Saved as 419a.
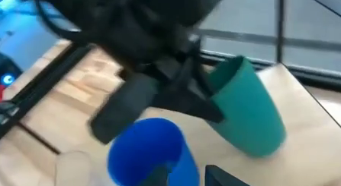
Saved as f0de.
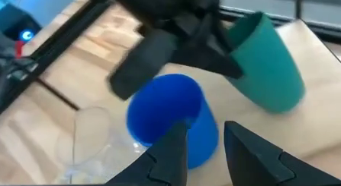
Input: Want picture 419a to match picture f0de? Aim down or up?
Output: down
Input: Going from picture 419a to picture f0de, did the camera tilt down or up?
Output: down
